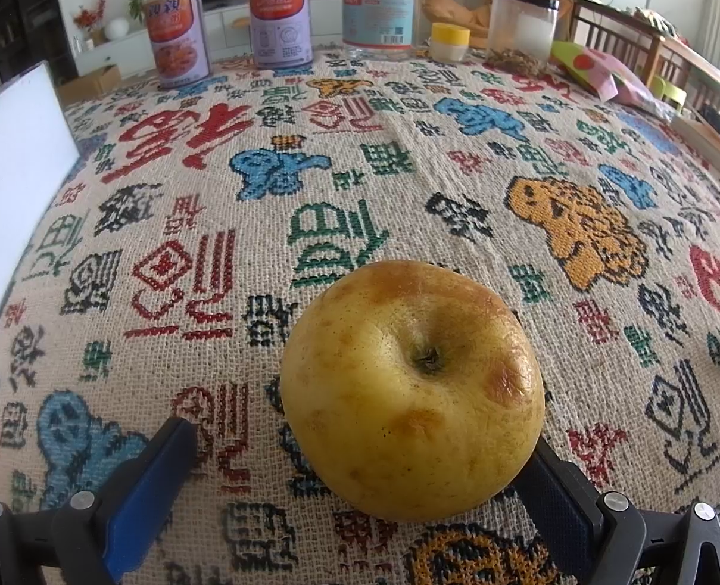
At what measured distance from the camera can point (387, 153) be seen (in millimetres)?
213

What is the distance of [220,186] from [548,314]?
17.8 centimetres

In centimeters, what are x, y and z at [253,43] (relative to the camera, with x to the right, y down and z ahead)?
(-10.9, -26.8, 31.5)

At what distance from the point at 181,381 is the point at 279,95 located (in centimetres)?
25.8

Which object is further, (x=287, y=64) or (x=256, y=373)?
(x=287, y=64)

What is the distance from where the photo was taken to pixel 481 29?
138.4 centimetres

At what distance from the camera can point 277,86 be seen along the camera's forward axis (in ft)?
0.970

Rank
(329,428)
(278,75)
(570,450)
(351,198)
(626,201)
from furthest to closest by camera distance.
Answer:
(278,75)
(626,201)
(351,198)
(570,450)
(329,428)

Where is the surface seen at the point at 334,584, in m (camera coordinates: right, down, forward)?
(-0.006, 0.081, 0.079)

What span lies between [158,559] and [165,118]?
319 mm

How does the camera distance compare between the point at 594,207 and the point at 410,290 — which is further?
the point at 594,207

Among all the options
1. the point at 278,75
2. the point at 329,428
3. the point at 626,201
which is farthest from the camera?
the point at 278,75

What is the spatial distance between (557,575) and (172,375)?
0.149 m

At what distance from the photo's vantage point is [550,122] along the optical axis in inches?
10.79

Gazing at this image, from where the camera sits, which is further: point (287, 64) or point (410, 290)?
point (287, 64)

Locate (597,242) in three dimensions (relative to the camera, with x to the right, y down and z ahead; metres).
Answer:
(0.130, -0.029, 0.171)

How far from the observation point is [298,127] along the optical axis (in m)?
0.235

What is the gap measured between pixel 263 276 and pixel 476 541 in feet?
0.414

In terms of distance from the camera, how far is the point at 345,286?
3.27 inches

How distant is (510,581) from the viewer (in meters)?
0.078

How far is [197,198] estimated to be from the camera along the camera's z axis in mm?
185

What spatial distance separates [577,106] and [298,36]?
0.309 m

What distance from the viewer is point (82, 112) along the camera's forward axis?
12.72 inches
